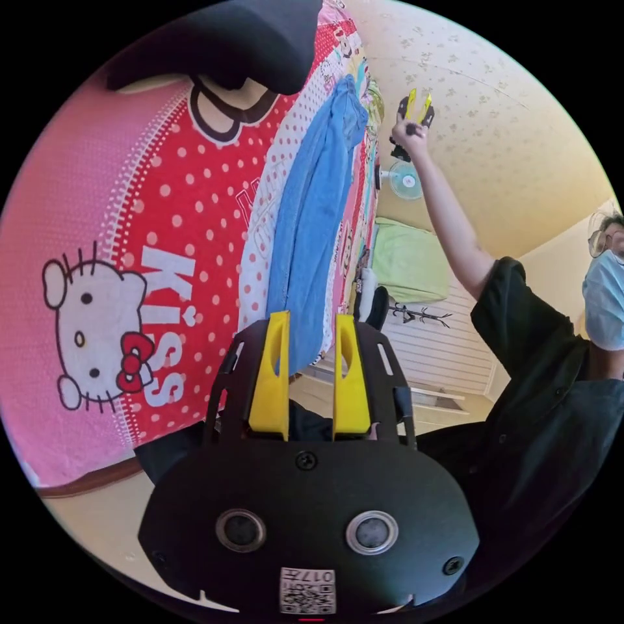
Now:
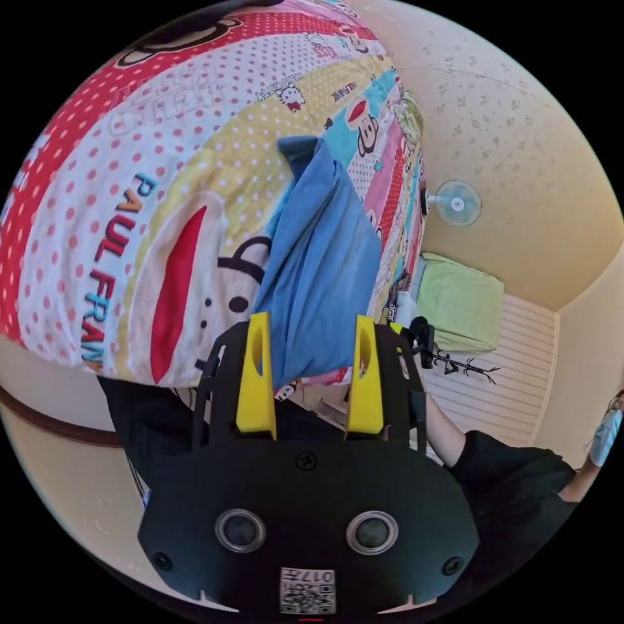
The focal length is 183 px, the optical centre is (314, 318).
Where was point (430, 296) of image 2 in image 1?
[384, 256]
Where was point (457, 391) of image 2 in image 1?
[416, 336]
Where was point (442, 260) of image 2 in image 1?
[393, 224]
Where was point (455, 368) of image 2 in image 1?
[412, 317]
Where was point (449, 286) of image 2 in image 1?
[401, 247]
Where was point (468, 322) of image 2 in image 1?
[420, 277]
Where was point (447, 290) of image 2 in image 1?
[399, 250]
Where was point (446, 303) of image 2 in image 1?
[399, 262]
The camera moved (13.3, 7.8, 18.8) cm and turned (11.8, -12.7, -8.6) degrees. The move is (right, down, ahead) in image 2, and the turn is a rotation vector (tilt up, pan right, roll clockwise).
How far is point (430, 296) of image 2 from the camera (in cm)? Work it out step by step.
Match in image 1: (384, 256)
Lens distortion: too large to triangulate
Depth ≈ 182.8 cm
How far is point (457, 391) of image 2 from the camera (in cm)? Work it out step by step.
Match in image 1: (416, 336)
Lens distortion: too large to triangulate
Depth ≈ 170.7 cm
